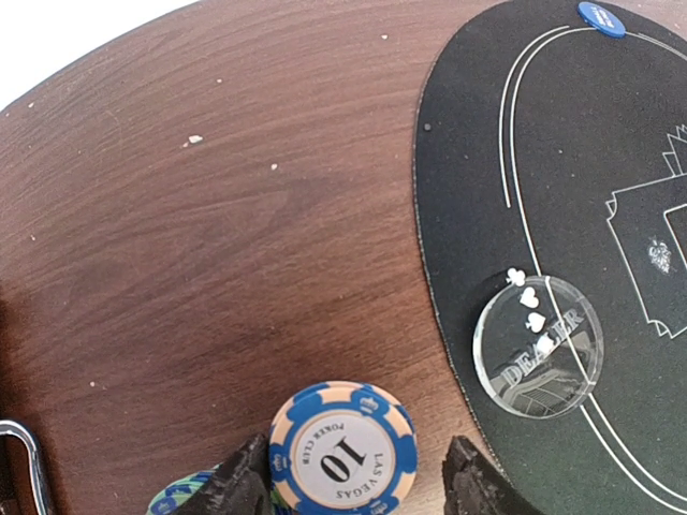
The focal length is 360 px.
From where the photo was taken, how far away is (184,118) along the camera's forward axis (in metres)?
0.188

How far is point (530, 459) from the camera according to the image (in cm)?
12.5

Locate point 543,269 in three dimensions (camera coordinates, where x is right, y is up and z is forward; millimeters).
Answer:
(88, -1, 151)

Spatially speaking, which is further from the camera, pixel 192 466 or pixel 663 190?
pixel 663 190

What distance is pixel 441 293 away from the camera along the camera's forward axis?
14.9 centimetres

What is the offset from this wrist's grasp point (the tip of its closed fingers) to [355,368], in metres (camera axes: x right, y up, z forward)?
(0.000, 0.012, 0.050)

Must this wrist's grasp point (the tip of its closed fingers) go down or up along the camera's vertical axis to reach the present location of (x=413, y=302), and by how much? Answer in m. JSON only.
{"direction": "up", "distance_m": 0.039}

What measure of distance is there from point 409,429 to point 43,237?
0.760 ft

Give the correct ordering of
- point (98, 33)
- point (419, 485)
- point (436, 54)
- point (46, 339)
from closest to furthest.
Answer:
1. point (419, 485)
2. point (46, 339)
3. point (436, 54)
4. point (98, 33)

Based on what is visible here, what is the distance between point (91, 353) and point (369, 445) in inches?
5.85

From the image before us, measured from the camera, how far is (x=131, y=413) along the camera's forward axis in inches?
5.40

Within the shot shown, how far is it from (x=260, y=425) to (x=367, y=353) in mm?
54

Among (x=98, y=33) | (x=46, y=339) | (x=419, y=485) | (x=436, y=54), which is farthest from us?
(x=98, y=33)

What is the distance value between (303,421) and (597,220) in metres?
0.170

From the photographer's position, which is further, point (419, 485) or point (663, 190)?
point (663, 190)

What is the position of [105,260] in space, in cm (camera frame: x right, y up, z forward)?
(-13.2, 0.4, 16.1)

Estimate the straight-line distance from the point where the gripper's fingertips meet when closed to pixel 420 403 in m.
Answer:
0.051

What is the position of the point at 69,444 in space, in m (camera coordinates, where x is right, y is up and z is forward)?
(-0.146, -0.091, 0.131)

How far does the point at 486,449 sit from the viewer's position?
13.0cm

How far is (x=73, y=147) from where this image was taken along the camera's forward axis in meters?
0.189

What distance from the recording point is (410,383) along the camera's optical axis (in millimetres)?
140

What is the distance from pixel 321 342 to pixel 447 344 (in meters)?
0.052

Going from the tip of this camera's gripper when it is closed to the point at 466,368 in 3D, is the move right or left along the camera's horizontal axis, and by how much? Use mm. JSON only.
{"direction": "right", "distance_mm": 45}

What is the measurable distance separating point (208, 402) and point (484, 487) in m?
0.117

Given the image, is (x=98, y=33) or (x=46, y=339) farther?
(x=98, y=33)

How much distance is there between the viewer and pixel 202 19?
22.4 cm

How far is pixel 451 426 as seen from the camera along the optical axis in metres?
0.134
